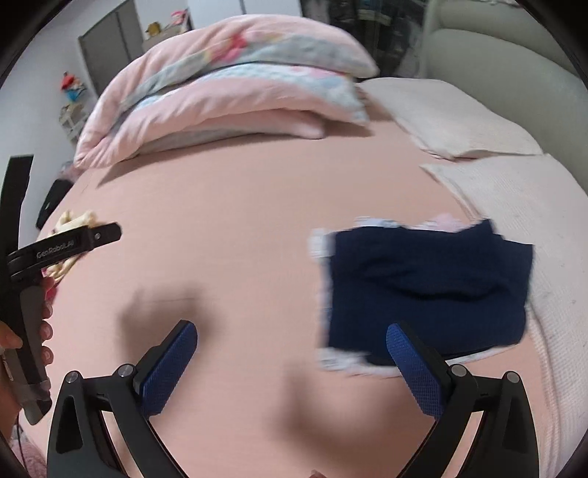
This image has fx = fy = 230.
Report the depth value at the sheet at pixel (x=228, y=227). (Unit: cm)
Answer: 33.3
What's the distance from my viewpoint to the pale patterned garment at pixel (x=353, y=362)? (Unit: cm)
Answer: 19.0
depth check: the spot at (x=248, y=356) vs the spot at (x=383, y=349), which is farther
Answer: spot at (x=248, y=356)
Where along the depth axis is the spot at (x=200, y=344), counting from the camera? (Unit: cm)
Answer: 22.9
